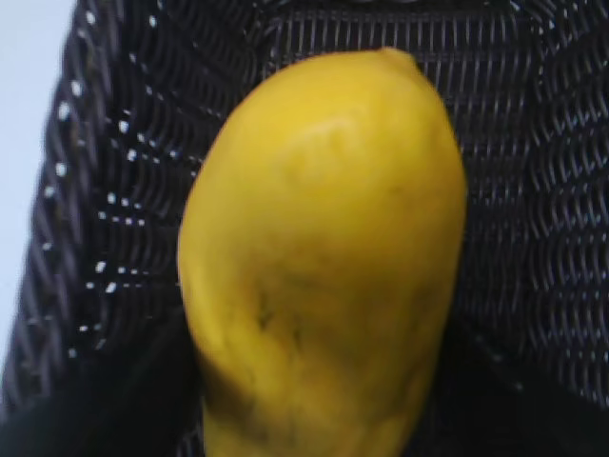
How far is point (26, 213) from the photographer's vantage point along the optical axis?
0.26 metres

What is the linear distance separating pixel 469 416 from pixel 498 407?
0.047 ft

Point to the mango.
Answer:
(324, 257)

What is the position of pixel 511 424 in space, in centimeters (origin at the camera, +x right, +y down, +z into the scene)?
(3.4, 3.5, 7.8)

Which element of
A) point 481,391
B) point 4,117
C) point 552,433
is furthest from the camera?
point 4,117

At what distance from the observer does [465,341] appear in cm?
9.8

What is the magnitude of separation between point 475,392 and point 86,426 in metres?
0.07

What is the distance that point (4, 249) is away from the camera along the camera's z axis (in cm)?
25.7

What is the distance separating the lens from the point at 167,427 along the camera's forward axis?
98mm

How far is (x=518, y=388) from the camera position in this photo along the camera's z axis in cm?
8.0

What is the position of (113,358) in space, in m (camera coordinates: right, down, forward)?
(-0.036, 0.028, 0.090)

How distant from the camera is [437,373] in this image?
0.371 ft

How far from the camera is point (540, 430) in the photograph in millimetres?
69

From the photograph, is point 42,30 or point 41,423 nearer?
point 41,423

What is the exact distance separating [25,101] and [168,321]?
232 mm

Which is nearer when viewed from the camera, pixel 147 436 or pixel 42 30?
pixel 147 436

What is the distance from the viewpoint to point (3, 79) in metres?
0.28
